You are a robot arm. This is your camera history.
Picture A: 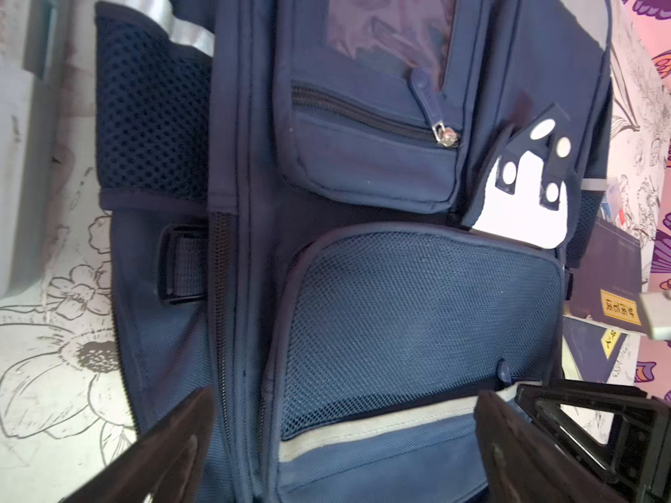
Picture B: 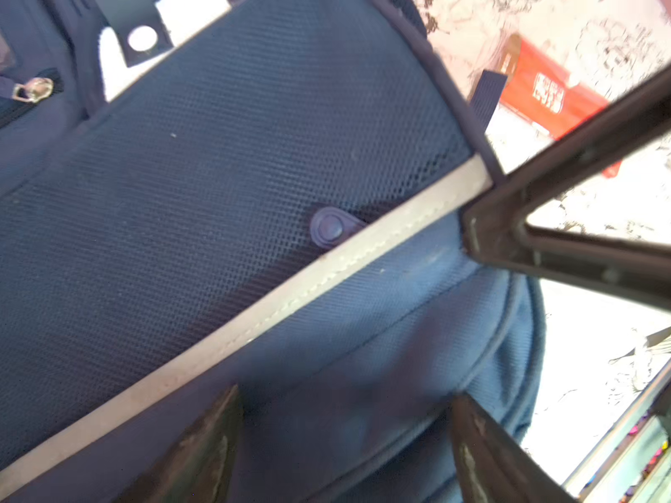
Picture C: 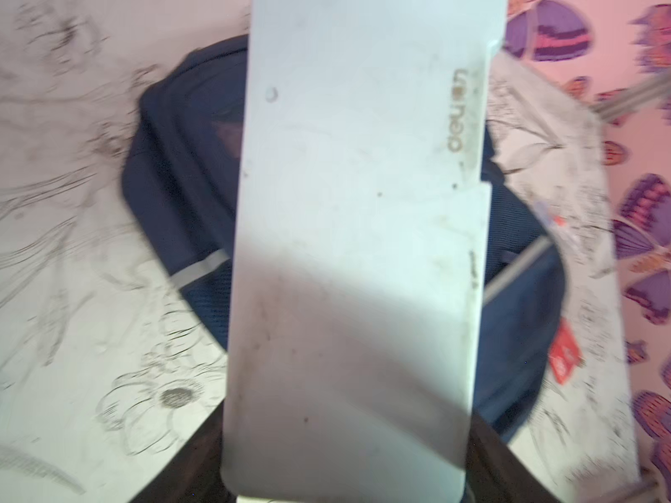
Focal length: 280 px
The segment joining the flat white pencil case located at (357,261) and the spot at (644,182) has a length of 86 centimetres.
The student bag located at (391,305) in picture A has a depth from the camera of 15 centimetres.
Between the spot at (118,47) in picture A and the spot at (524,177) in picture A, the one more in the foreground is the spot at (118,47) in picture A.
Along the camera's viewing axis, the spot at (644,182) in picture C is 59 centimetres out.
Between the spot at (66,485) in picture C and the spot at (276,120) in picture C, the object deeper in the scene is the spot at (66,485) in picture C.
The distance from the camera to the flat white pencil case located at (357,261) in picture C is 7 centimetres.
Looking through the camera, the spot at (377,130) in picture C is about 7 centimetres away.
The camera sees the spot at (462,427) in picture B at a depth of 9 centimetres.
